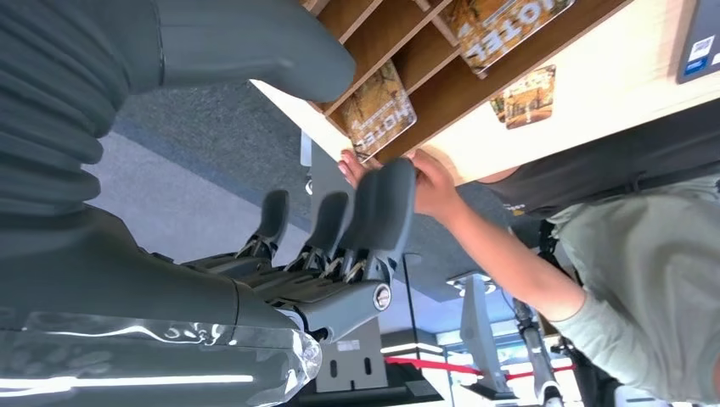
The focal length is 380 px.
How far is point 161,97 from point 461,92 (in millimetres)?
1377

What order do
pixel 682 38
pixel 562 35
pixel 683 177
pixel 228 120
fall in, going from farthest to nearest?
pixel 228 120 → pixel 683 177 → pixel 682 38 → pixel 562 35

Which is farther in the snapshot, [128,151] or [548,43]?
[128,151]

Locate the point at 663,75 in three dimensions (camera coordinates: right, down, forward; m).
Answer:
(0.330, -0.137, 0.409)

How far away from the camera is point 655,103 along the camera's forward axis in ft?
1.47

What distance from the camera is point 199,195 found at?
186.7 centimetres

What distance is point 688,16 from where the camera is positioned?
34.6 centimetres

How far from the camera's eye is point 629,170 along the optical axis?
81.1cm

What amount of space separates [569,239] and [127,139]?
1.60 m

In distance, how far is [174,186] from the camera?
1.80 meters

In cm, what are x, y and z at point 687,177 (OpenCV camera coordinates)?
(71.2, -5.4, 81.9)

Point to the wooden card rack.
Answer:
(408, 50)

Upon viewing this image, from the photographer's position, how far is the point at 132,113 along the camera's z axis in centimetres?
139.8

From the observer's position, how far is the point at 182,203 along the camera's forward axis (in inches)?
75.39

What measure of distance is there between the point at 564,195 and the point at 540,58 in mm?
786

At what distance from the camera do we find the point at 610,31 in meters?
0.36

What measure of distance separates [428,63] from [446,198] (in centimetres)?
35.5

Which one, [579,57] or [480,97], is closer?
[480,97]
